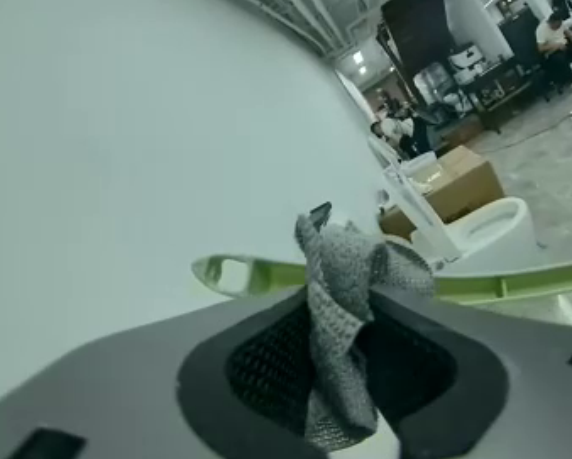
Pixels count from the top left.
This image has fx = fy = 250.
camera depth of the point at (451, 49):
341 centimetres
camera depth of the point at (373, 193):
194 centimetres
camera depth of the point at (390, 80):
427 centimetres
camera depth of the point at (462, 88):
294 centimetres
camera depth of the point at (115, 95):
48 centimetres
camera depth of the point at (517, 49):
215 centimetres
